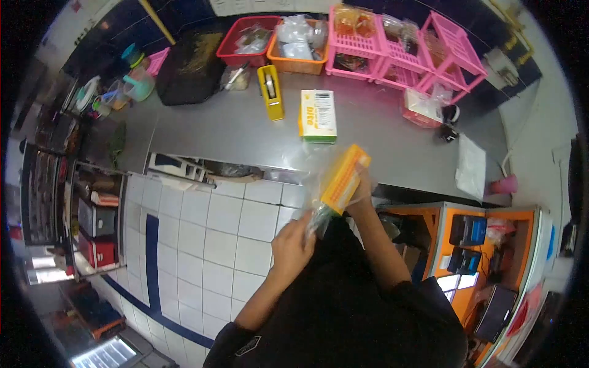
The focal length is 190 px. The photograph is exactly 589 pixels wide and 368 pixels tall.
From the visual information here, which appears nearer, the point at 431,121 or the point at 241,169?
the point at 431,121

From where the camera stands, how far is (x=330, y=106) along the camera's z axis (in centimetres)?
56.4

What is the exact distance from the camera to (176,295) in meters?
1.390

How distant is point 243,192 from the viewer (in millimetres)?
1459

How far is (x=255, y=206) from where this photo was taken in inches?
57.00

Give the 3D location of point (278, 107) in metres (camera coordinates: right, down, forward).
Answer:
(-0.061, -0.266, 0.630)

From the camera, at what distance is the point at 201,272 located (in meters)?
1.412

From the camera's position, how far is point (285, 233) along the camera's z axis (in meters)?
0.362

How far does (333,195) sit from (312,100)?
348 millimetres

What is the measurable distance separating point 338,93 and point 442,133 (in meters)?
0.479

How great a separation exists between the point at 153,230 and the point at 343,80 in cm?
202.1

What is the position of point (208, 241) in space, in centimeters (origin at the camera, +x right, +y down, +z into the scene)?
(-74.1, 49.7, 143.2)

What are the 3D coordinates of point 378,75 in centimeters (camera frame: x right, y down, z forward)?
(32.0, -41.5, 59.3)

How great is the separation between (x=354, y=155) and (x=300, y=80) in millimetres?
570

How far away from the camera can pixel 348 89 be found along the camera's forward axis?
68.6 centimetres

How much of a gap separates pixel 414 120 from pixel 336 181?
1.504 feet

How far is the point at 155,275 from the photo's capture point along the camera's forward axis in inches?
55.34

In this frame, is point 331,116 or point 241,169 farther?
point 241,169

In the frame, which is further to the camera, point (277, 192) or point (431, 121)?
point (277, 192)

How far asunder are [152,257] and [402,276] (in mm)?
2137

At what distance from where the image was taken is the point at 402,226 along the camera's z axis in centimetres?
105.0

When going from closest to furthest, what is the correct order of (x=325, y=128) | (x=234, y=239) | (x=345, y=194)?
1. (x=345, y=194)
2. (x=325, y=128)
3. (x=234, y=239)

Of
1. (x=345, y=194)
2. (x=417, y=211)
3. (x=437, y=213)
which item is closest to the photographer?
(x=345, y=194)
